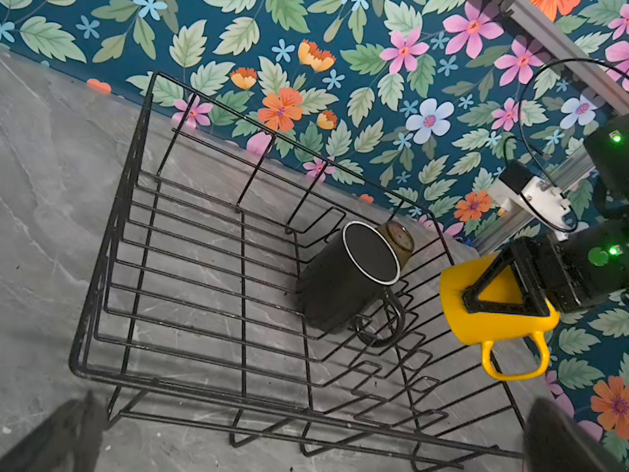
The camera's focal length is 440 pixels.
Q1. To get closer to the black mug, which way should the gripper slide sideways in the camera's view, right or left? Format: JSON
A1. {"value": "right"}

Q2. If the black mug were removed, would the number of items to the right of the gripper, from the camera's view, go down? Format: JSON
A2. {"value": "yes"}

